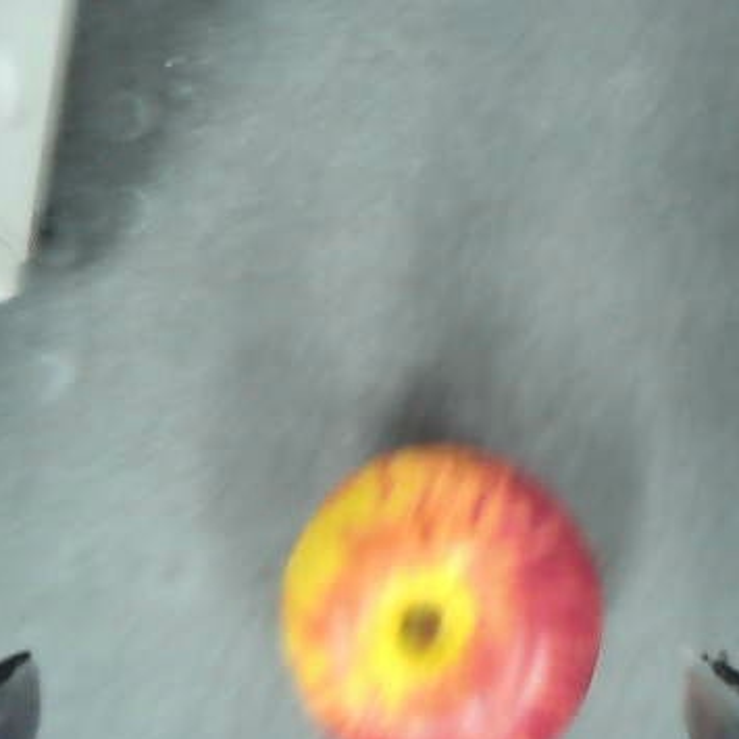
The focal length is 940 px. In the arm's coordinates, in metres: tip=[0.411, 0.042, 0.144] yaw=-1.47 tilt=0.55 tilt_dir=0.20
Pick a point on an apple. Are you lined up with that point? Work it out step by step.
Apple: at (444, 602)
Where the gripper would land: (390, 672)
Offset right in the picture ≈ 0.012 m
Offset up in the picture ≈ 0.015 m
Picture right, in the arm's axes = (cos(yaw), sin(yaw)) = (cos(-1.47), sin(-1.47)) = (0.101, -0.995)
Picture up, in the arm's axes = (-sin(yaw), cos(yaw)) = (0.995, 0.101)
Move = offset right × picture right + offset up × picture up = 0.012 × (0.101, -0.995) + 0.015 × (0.995, 0.101) = (0.016, -0.010) m
New position = tip + move = (0.411, 0.042) + (0.016, -0.010) = (0.427, 0.032) m
Length of the move = √(0.016² + (-0.010)²) = 0.019 m
Lined up (within 0.02 m)? 0.019 < 0.02, so yes
